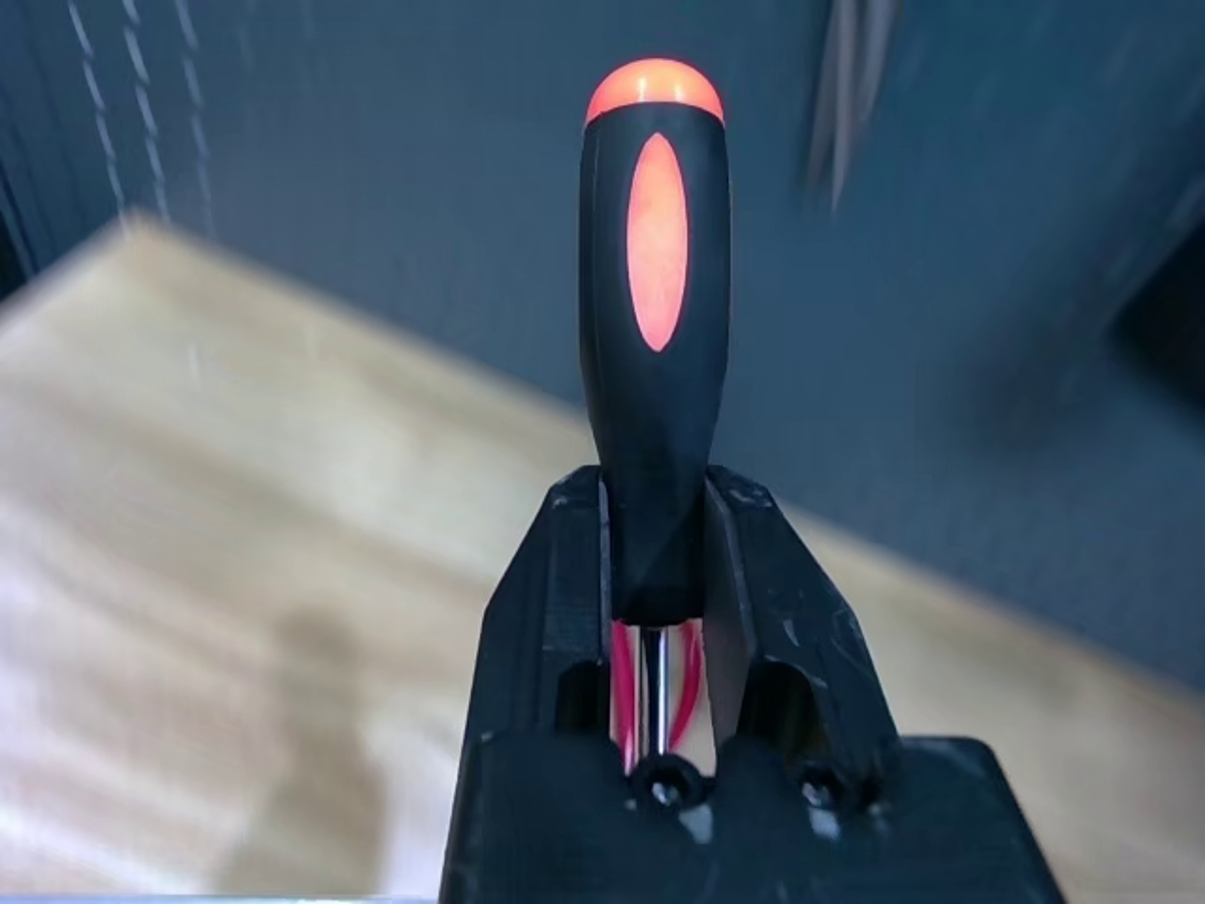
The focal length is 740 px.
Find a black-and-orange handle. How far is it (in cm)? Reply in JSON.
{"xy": [654, 281], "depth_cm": 11.0}
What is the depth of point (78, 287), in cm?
33.6
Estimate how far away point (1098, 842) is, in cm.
33.3
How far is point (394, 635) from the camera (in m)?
0.290
